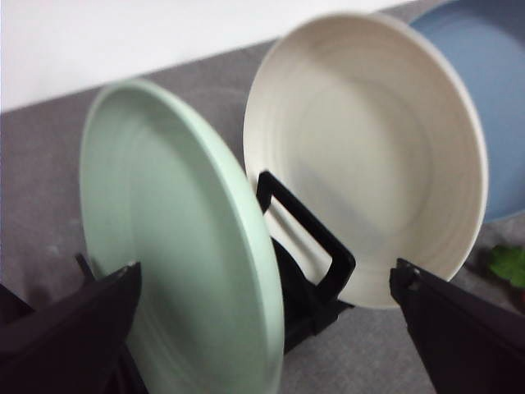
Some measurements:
Q: How distant is the green plate @ 176,245 from the gripper fingertips, in centimeters?
A: Around 9.2 cm
